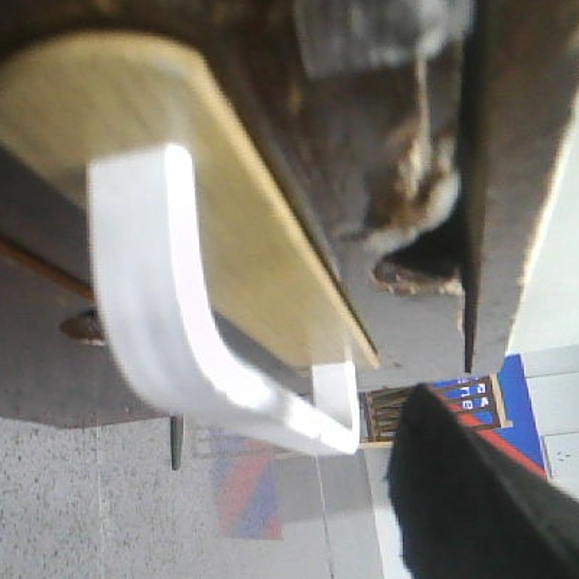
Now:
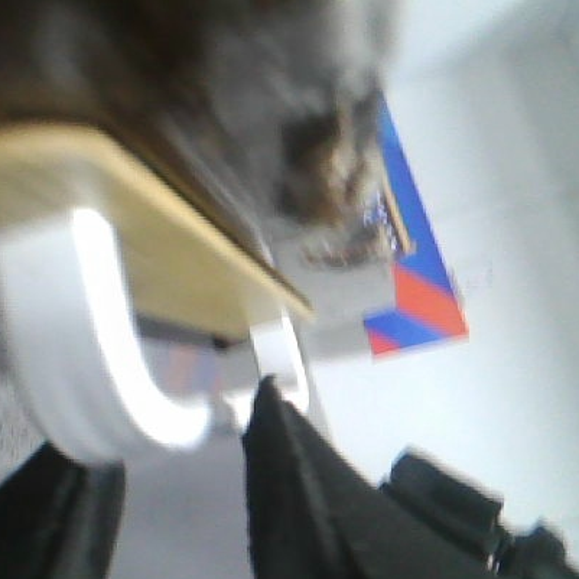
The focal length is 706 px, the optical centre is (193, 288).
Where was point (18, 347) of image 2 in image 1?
moved
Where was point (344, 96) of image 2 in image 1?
moved
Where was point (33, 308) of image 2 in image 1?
moved
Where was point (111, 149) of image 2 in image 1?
moved
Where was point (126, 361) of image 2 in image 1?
moved
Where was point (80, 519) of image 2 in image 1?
on the gripper
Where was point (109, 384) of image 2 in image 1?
moved
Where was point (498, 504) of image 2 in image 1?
out of view
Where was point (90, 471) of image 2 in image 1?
on the gripper
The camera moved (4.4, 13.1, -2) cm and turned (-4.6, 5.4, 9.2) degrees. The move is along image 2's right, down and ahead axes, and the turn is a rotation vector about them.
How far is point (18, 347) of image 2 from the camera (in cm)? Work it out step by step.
Match in image 1: it moved, so can't triangulate
Depth by eye ≈ 8.0 cm
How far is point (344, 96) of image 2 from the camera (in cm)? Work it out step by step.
Match in image 1: it moved, so can't triangulate
Depth by eye ≈ 7.8 cm
